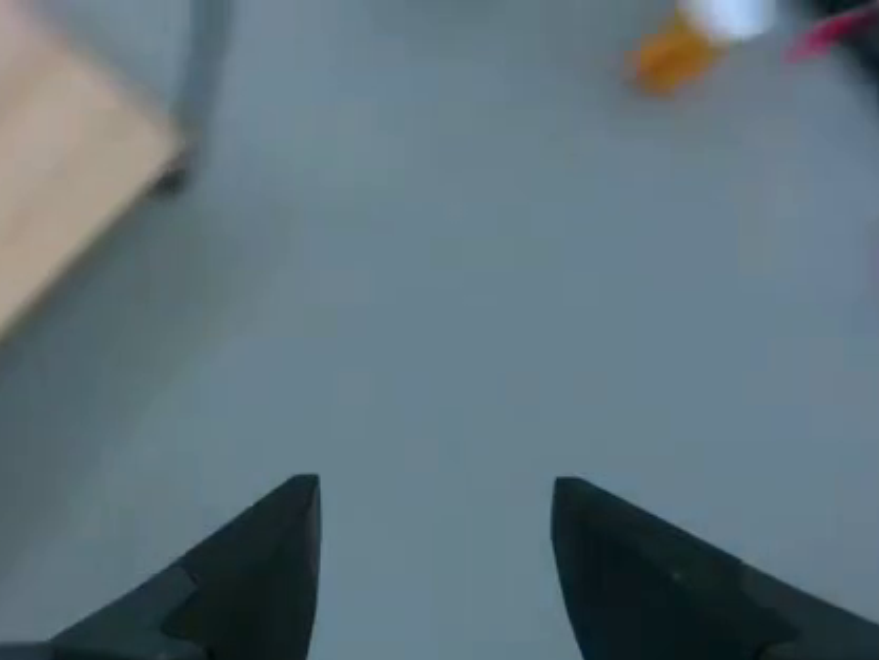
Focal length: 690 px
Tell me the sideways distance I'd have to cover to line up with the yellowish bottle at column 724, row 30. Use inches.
7.4 inches to the right or so.
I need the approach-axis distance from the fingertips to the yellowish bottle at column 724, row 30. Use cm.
Estimated 33.9 centimetres.
